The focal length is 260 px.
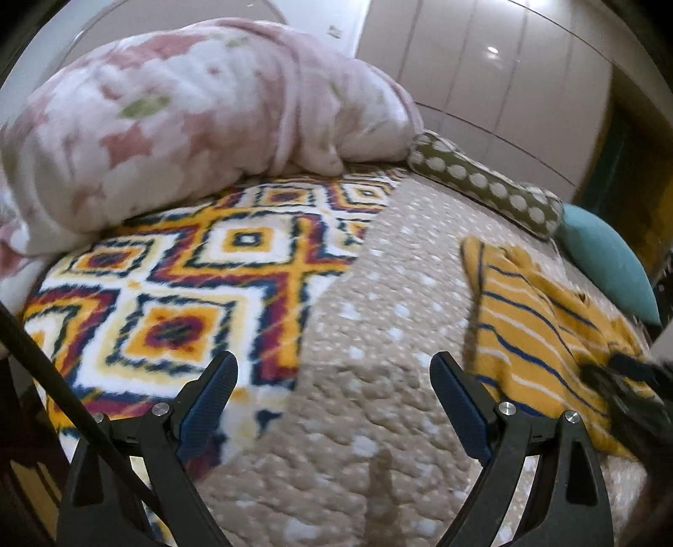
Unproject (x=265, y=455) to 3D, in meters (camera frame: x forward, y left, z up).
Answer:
(0.103, 0.034, -0.085)

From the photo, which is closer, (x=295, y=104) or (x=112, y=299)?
(x=112, y=299)

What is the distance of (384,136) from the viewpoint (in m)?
0.445

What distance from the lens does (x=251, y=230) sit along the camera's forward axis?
253mm

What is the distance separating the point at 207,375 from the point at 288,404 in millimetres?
62

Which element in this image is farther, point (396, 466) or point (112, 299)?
point (112, 299)

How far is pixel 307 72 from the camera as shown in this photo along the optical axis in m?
0.254

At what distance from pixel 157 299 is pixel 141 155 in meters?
0.147

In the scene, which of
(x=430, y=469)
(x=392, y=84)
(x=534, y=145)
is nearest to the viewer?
(x=430, y=469)

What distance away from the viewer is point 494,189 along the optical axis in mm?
471

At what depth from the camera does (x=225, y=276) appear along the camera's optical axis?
203 millimetres

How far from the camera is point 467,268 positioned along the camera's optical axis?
0.896 ft

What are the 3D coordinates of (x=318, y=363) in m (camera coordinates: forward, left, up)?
(0.155, 0.010, -0.051)

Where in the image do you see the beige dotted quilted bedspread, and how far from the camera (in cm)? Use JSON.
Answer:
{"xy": [379, 295], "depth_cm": 21.5}

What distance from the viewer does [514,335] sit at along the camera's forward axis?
16.3 centimetres

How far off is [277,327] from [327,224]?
156 mm

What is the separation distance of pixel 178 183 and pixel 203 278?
0.434 ft

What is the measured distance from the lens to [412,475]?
0.107m
